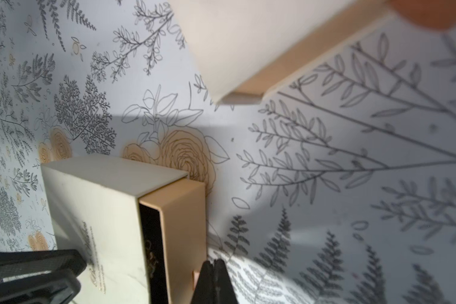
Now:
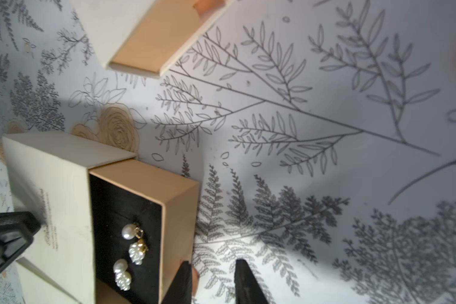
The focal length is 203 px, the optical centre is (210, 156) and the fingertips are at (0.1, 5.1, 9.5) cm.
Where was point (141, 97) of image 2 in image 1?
[225, 123]
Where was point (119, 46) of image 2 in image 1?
[249, 76]
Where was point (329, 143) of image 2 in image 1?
out of view
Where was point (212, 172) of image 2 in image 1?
[331, 242]
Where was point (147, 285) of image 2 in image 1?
out of view
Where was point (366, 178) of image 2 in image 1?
out of view
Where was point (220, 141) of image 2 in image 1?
[354, 204]
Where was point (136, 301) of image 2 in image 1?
out of view
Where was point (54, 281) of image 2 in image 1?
out of view
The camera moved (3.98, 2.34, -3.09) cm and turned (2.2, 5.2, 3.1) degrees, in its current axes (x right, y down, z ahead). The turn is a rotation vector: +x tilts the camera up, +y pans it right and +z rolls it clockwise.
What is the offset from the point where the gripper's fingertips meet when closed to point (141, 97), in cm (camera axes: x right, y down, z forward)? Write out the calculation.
In image 1: (225, 123)
Lens distortion: small
Corrected for the turn = (225, 123) rotated by (-2.2, -5.2, -3.1) degrees = (205, 131)
Shift in x = 205 - 141 = 64 px
Pixels from centre = 205 - 210 = -5 px
Depth = (focal length × move right - pixels from centre × move ahead) / shift = (203 × 3.98 - (-5) × (-3.09)) / 64 = (807.94 - 15.45) / 64 = 792.49 / 64 = 12.4 cm
Right of the camera ≈ -4.3 cm
Down from the camera ≈ -3.4 cm
From the fingertips = (right, down, depth) - fingertips = (-4.3, -3.4, 12.4) - (0.1, 5.1, 9.5) = (-4.4, -8.5, 2.9) cm
Between the fingers? no
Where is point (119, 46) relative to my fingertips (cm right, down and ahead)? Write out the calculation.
In image 1: (249, 76)
Lens distortion: small
Corrected for the turn = (249, 76) rotated by (-2.2, -5.2, -3.1) degrees = (226, 84)
Shift in x = 226 - 119 = 107 px
Pixels from centre = 226 - 210 = 16 px
Depth = (focal length × move right - pixels from centre × move ahead) / shift = (203 × 3.98 - 16 × (-3.09)) / 107 = (807.94 - (-49.44)) / 107 = 857.38 / 107 = 8.0 cm
Right of the camera ≈ -3.6 cm
Down from the camera ≈ -4.1 cm
From the fingertips = (right, down, depth) - fingertips = (-3.6, -4.1, 8.0) - (0.1, 5.1, 9.5) = (-3.7, -9.2, -1.5) cm
Between the fingers? no
